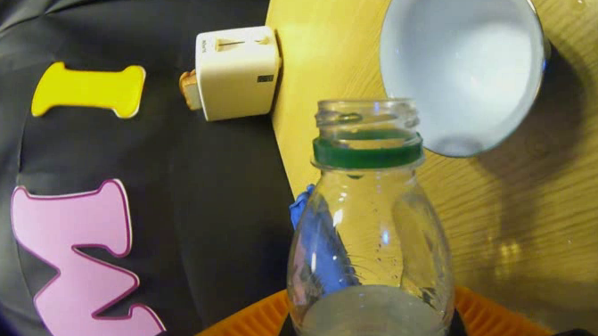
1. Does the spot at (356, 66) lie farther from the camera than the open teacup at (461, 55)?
yes
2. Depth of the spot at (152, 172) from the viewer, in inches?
19.8 inches
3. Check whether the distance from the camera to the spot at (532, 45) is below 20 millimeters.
no
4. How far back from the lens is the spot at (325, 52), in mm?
297 millimeters
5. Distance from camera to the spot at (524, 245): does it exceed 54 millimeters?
yes
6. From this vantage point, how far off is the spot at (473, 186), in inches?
5.4 inches
